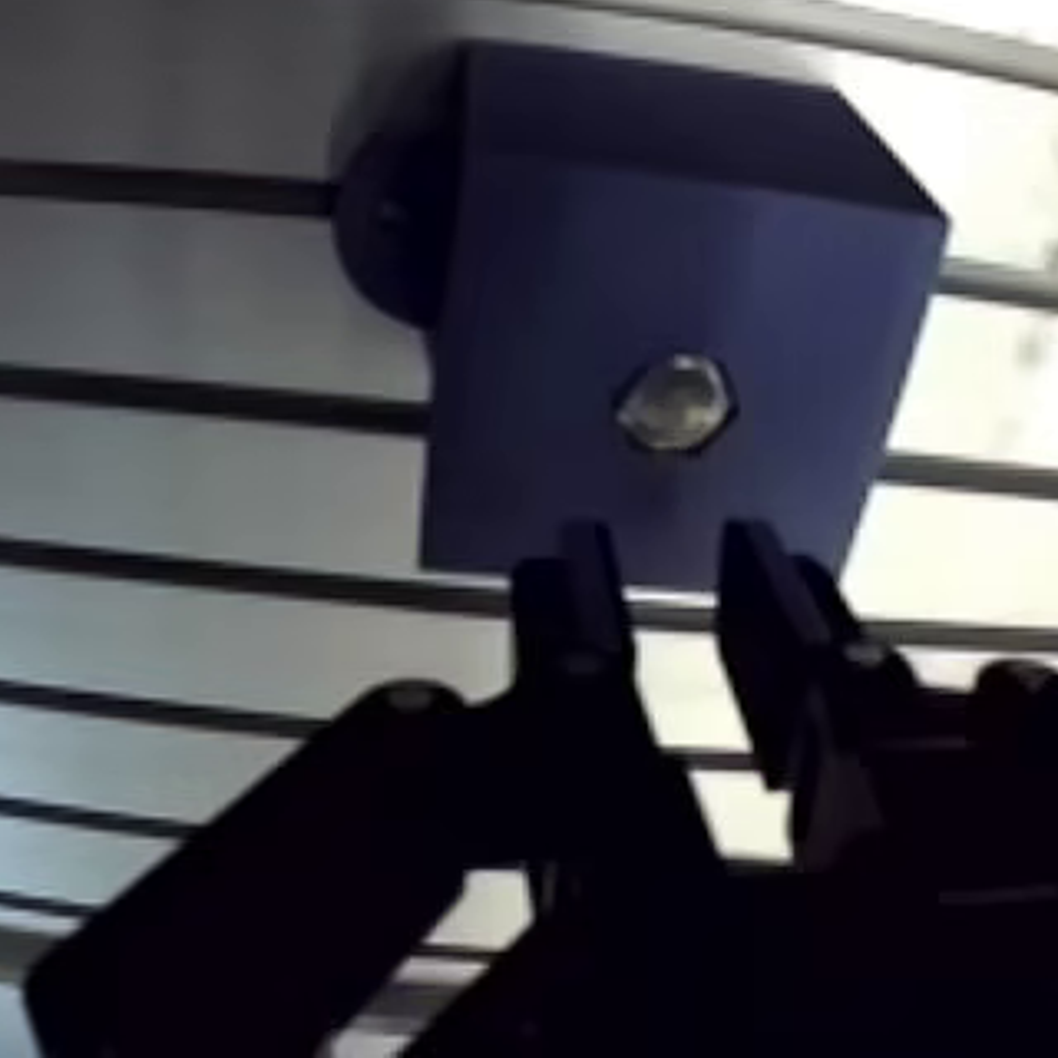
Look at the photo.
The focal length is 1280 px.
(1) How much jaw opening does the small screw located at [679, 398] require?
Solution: 1.8 cm
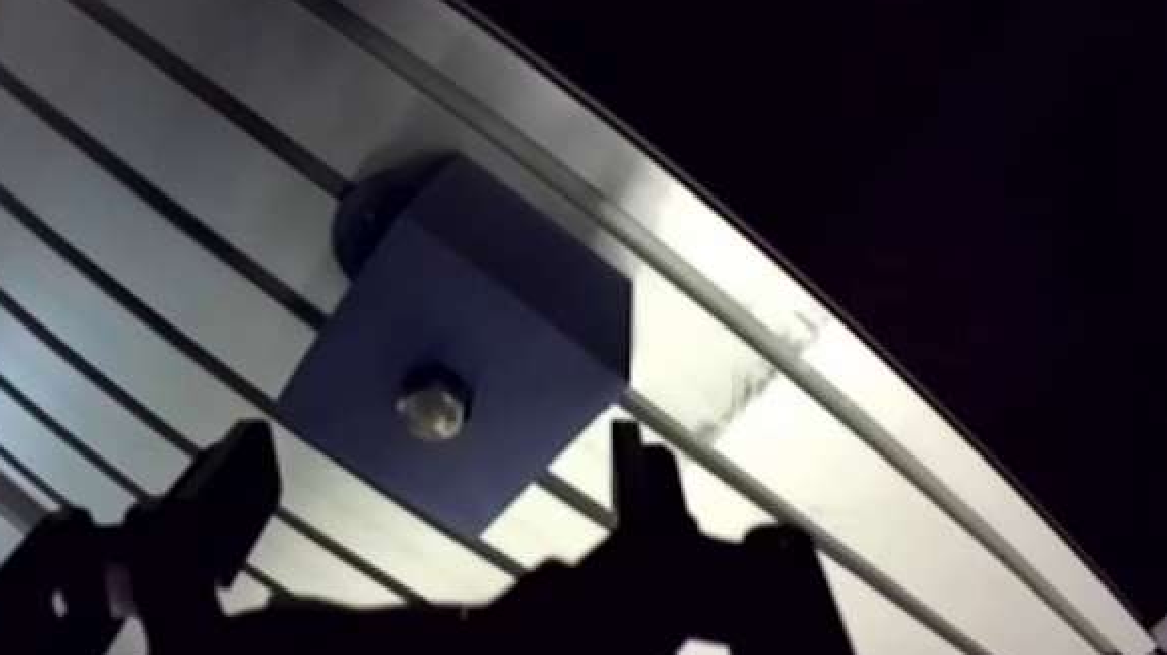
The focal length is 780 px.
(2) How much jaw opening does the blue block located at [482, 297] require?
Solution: 7.3 cm
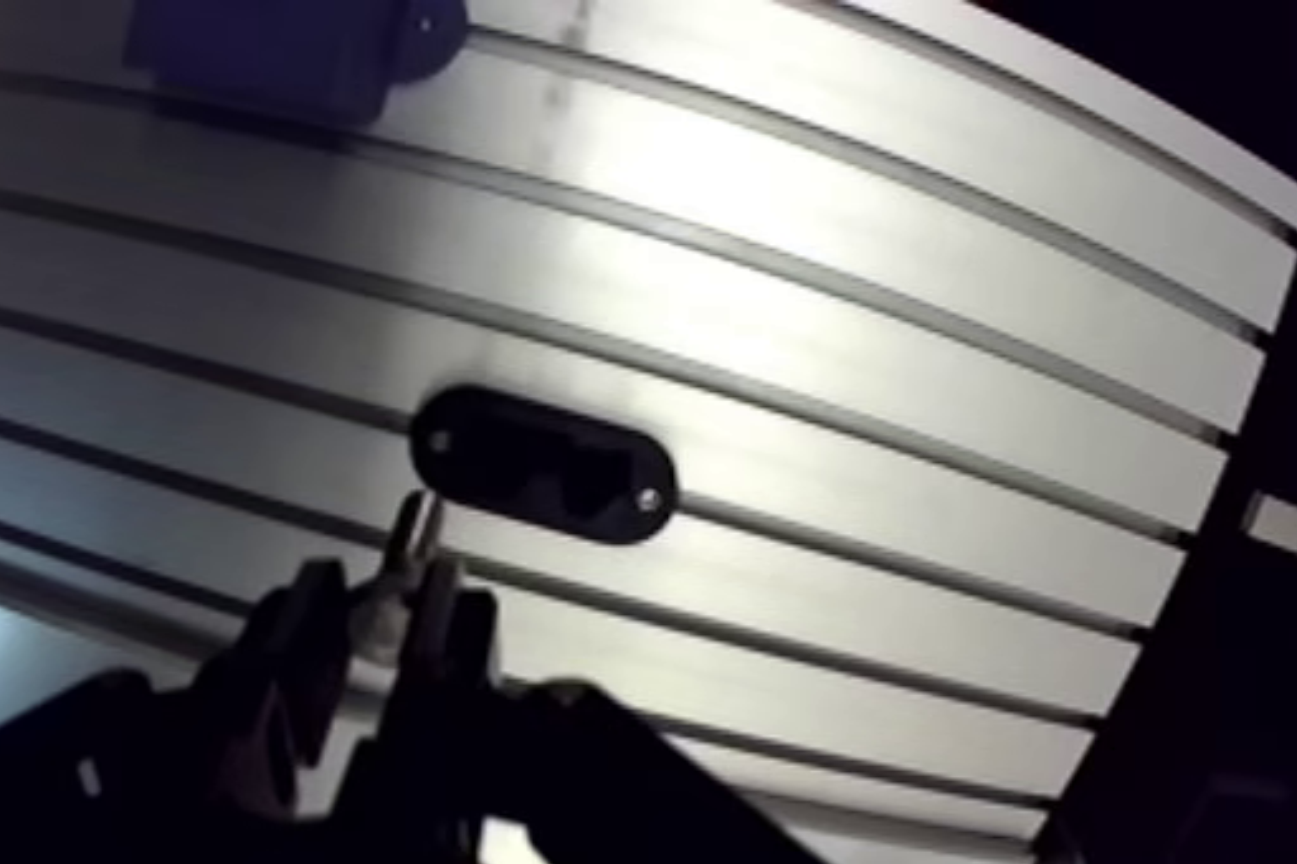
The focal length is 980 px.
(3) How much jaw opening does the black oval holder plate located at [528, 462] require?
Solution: 4.5 cm
